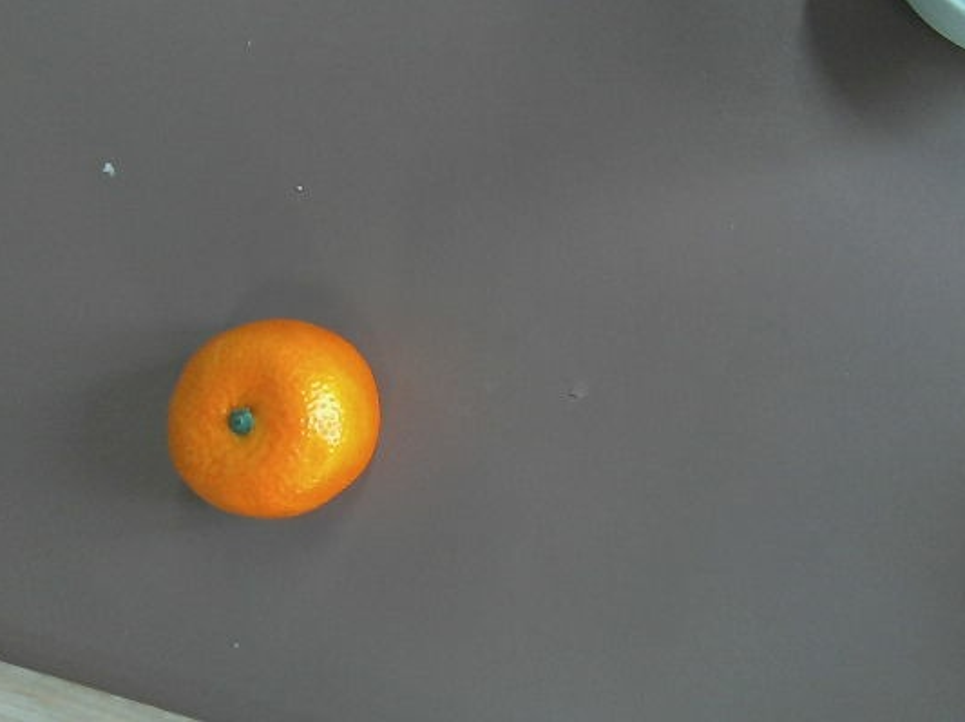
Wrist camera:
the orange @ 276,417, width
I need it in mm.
Best guess: 71mm.
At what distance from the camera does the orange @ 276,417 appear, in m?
It's roughly 0.282m from the lens.
